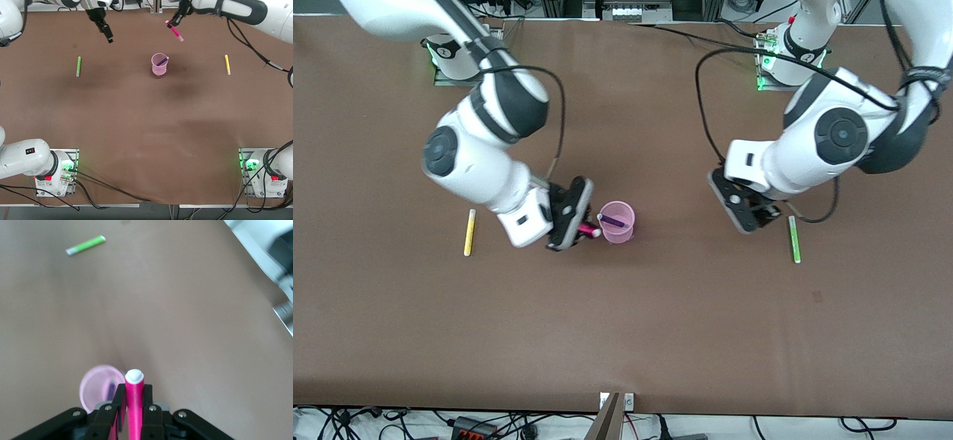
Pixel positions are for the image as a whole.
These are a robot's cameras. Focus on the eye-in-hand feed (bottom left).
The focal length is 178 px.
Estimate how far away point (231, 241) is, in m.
0.519
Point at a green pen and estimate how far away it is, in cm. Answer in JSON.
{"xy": [86, 245], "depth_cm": 58.4}
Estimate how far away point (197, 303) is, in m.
0.463
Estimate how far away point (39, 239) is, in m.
0.638
